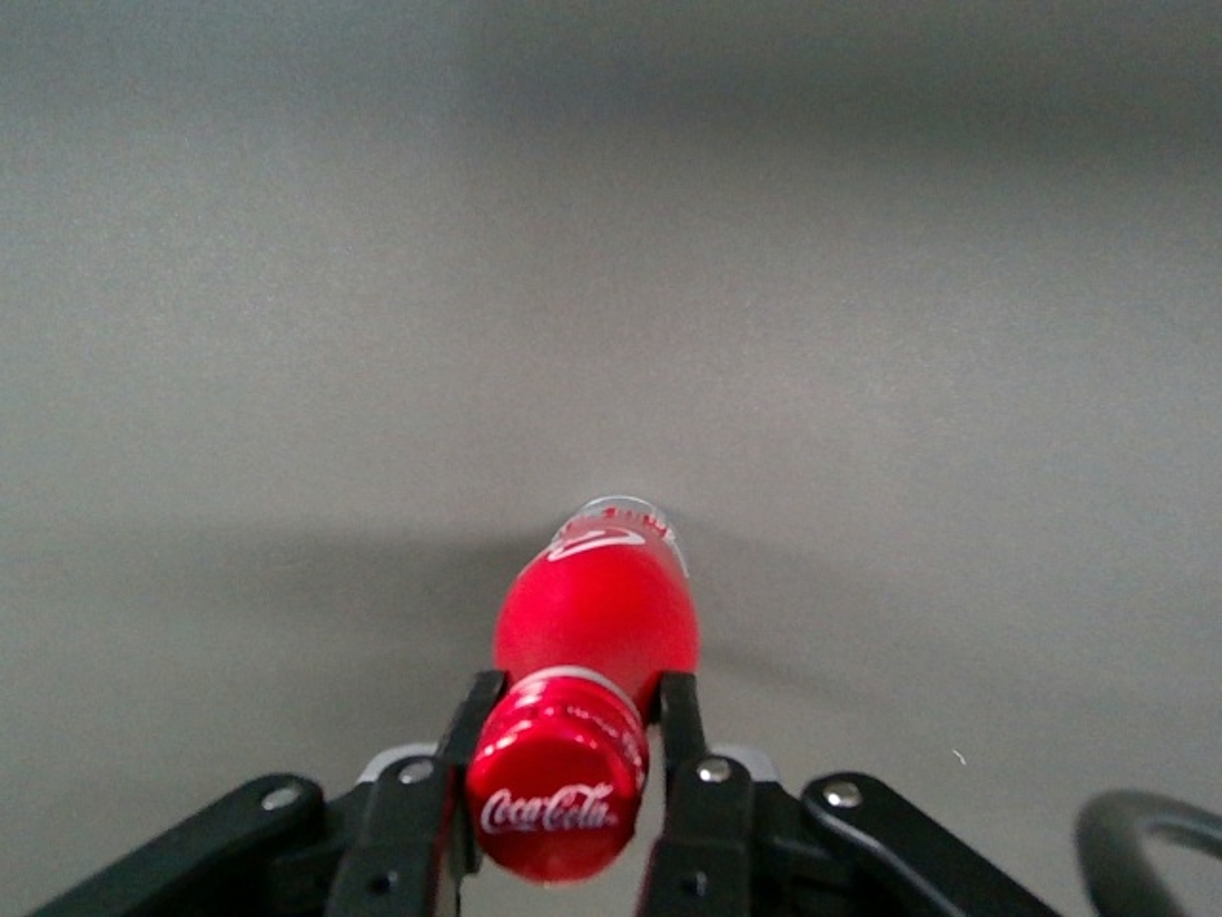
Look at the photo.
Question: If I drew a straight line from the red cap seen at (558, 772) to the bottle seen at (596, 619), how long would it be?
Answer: 4.9 centimeters or so.

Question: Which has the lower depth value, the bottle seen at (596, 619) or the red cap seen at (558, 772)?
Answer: I'd say the red cap.

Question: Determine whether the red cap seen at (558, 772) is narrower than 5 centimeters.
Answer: yep

